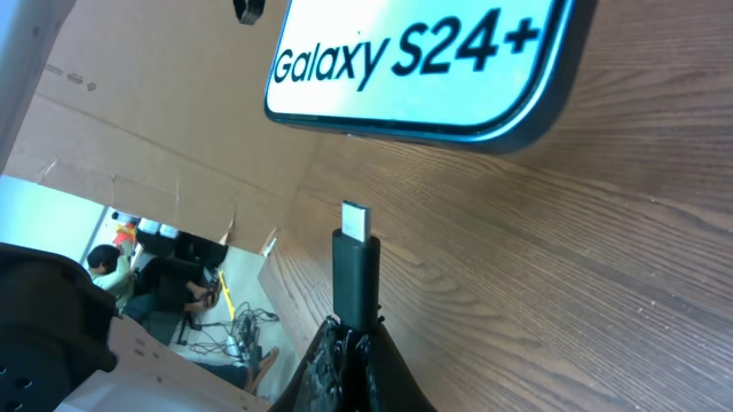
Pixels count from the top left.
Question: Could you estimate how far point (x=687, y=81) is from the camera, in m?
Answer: About 0.332 metres.

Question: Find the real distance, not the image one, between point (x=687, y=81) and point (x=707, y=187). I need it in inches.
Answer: Looks like 4.1 inches.

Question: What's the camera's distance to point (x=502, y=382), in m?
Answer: I'd say 0.365 metres.

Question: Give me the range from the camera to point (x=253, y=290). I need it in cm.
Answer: Point (x=253, y=290) sits about 283.7 centimetres away.

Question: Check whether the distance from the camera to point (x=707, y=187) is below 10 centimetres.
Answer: nope

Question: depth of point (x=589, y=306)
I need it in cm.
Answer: About 33.0 centimetres from the camera.

